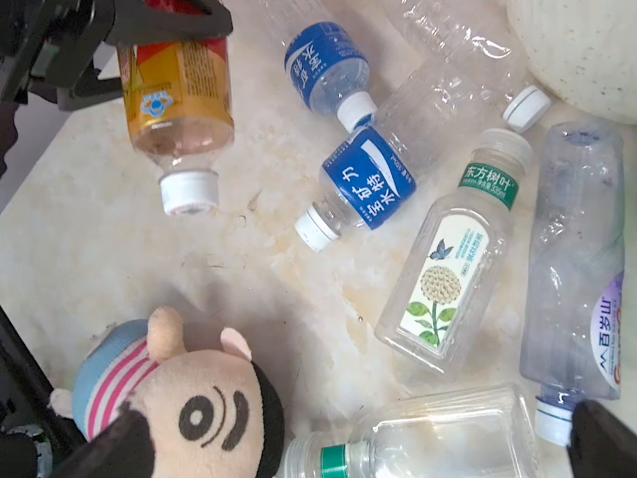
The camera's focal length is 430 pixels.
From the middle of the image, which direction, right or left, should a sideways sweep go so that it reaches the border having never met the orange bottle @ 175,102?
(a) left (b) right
(b)
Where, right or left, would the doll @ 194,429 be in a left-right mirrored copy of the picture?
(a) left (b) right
(b)
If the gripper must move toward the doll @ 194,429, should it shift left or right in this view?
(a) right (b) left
(b)
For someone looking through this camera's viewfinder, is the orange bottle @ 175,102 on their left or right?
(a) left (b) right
(a)
